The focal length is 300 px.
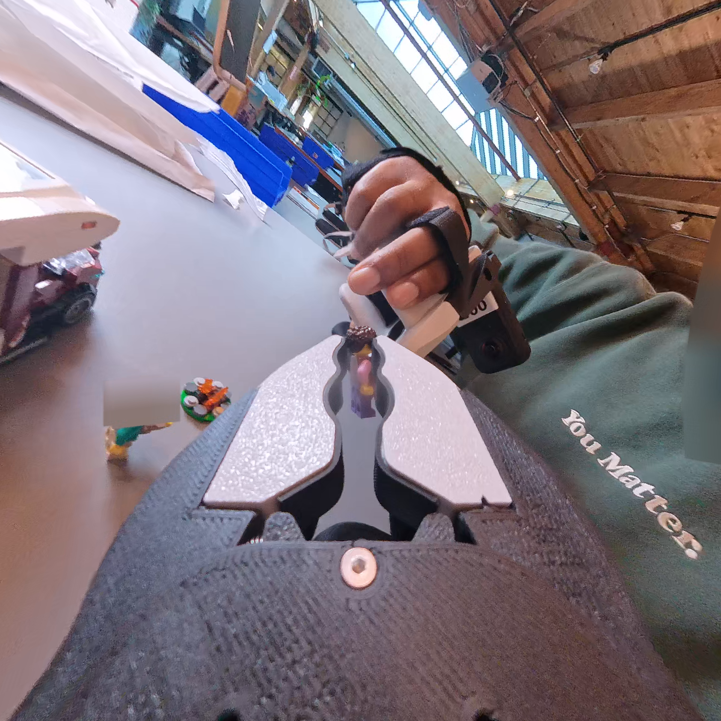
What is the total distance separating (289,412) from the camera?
0.282ft

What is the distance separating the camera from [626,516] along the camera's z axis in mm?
214

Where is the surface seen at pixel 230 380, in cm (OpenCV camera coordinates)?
(-10.0, 1.6, 23.3)

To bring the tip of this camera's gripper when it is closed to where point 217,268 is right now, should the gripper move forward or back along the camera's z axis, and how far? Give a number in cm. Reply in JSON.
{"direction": "forward", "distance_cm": 19.2}

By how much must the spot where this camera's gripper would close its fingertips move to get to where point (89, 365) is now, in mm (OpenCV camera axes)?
(-152, 12, 26)

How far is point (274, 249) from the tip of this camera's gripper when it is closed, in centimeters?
41.5

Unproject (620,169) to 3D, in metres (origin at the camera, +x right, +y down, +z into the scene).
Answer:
(3.548, -2.609, 4.133)

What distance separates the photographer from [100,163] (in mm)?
326

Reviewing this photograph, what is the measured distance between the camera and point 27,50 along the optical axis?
1.005 feet

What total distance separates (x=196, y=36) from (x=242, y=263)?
429.6 cm

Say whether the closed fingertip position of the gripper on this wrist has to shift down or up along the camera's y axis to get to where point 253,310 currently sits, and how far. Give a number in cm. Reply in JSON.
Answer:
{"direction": "up", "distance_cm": 4.5}

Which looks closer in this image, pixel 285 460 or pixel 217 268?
pixel 285 460

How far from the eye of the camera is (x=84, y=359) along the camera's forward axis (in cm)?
17.1

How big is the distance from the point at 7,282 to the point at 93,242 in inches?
1.47

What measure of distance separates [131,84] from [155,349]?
0.43 metres

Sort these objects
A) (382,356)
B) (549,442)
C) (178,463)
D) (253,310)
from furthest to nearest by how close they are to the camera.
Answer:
(253,310)
(549,442)
(382,356)
(178,463)

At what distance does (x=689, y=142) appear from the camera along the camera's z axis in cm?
309.9

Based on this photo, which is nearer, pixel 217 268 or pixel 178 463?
pixel 178 463

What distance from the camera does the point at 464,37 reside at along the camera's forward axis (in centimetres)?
378.3

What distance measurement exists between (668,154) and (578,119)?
108.5 cm

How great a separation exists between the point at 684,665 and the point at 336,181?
3080 mm

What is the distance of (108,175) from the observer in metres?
0.32

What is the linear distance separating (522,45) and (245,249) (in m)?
5.47

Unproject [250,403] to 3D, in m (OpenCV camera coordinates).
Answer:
(-0.032, 0.013, 0.089)

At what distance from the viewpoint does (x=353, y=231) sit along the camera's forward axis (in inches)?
7.79

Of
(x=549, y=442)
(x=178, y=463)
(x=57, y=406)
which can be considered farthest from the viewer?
(x=549, y=442)

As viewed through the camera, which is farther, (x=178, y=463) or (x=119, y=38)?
(x=119, y=38)
